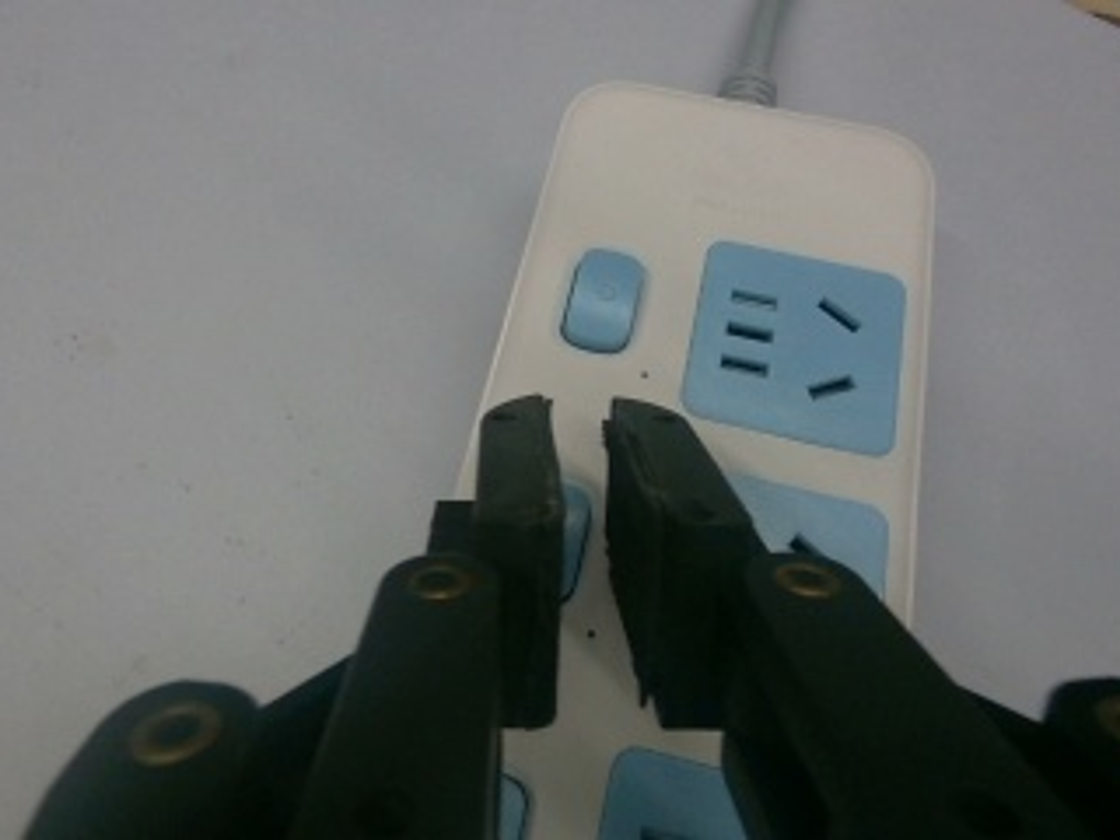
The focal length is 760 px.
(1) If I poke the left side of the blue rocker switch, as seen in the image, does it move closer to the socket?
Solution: yes
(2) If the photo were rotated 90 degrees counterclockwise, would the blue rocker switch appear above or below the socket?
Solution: below
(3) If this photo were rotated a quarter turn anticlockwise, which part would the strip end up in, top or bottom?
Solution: top
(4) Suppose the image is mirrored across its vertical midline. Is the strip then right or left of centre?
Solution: left
